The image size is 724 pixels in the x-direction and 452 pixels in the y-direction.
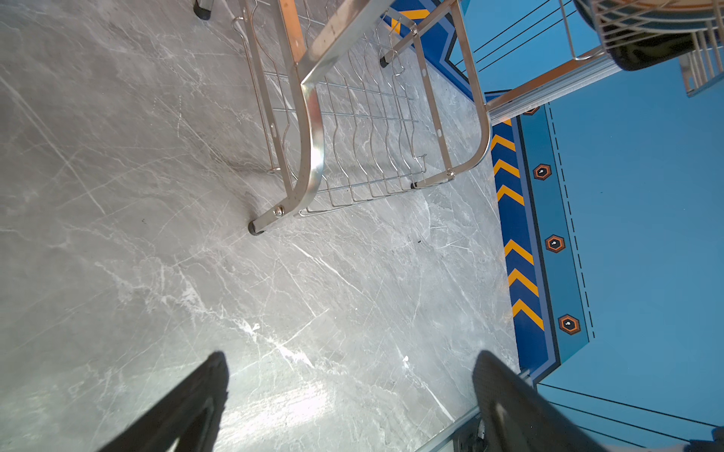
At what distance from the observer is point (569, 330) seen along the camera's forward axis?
0.65 metres

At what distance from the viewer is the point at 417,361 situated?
41.4cm

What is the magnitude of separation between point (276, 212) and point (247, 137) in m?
0.13

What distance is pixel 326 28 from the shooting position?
0.430 feet

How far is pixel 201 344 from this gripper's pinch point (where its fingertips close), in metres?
0.20

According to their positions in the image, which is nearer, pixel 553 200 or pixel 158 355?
pixel 158 355

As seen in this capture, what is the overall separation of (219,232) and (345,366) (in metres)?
0.22

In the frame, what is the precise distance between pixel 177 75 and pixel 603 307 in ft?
3.03

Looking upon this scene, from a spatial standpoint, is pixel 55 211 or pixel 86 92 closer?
pixel 55 211

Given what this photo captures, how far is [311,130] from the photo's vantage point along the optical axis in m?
0.16

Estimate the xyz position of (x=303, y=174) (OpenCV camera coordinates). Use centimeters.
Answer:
(-3.4, -3.0, 17.3)

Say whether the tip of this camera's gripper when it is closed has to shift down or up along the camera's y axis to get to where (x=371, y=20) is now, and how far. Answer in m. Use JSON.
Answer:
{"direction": "up", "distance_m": 0.142}

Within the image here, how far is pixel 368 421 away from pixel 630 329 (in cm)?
66.2

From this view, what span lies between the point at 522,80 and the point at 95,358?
0.99 meters

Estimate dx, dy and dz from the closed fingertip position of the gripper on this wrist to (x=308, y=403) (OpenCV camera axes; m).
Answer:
(-0.049, 0.141, 0.191)

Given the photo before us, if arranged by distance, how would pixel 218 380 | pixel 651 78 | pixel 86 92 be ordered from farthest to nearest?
1. pixel 651 78
2. pixel 86 92
3. pixel 218 380

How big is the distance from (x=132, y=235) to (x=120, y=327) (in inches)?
2.66

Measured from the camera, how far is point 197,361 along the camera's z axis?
225 mm

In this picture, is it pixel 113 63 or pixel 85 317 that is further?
pixel 113 63

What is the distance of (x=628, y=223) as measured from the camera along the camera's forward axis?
60.0 cm

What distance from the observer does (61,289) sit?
18.1 cm

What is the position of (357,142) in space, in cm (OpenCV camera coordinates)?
(0.7, -11.7, 40.3)

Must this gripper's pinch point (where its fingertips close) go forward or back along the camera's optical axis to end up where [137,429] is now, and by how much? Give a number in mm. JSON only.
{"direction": "back", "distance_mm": 34}

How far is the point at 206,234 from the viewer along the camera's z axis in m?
0.25

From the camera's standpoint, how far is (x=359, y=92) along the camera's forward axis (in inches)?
16.77

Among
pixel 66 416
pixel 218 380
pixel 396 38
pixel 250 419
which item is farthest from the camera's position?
pixel 396 38

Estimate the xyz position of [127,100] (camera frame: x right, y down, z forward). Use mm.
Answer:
(-198, -99, 223)
